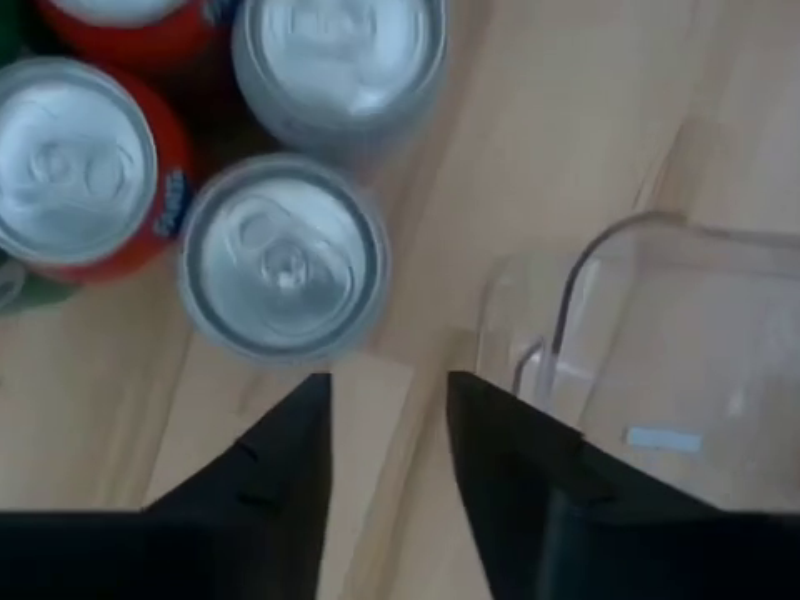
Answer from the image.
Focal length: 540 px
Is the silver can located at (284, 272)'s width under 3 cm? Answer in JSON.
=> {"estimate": false}
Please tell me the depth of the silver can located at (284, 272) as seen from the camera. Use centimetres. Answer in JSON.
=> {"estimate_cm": 15.1}
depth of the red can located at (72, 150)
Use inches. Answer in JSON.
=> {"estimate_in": 5.7}
